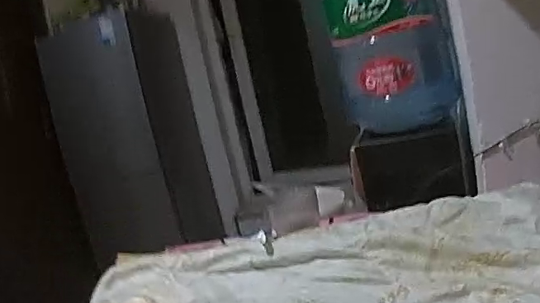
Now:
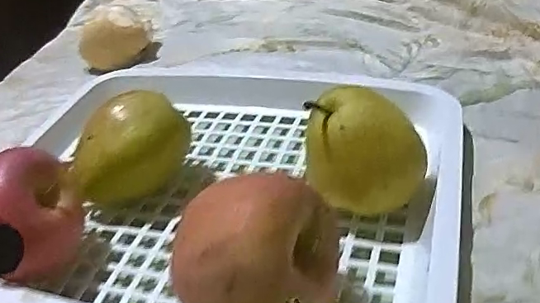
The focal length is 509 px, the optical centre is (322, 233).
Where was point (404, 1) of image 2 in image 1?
[375, 256]
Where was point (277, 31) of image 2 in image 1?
out of view
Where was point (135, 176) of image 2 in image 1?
out of view
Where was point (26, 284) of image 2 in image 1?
out of view
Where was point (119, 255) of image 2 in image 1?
out of view
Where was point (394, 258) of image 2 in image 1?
out of view
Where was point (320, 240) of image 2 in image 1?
out of view
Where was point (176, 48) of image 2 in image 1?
out of view
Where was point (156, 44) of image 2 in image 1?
out of view
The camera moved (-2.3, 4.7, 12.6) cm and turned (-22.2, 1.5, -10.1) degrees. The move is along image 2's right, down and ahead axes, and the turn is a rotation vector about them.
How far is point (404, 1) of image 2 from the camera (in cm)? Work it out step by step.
Same point in image 1: (375, 256)
Lens distortion: too large to triangulate
Depth ≈ 55.8 cm
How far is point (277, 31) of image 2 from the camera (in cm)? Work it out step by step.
Same point in image 1: out of view, so can't triangulate
Depth ≈ 53.4 cm
